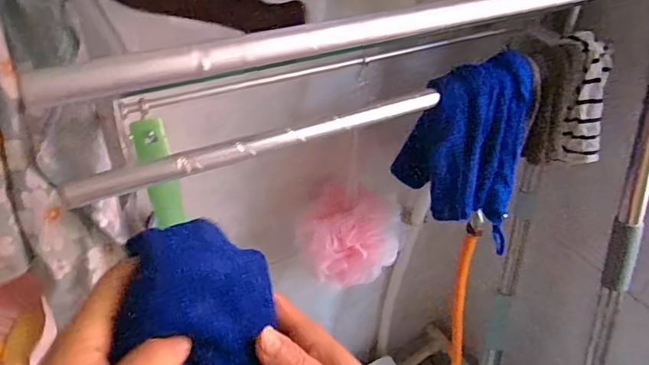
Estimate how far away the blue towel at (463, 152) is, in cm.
52.6
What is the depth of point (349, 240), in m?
0.576
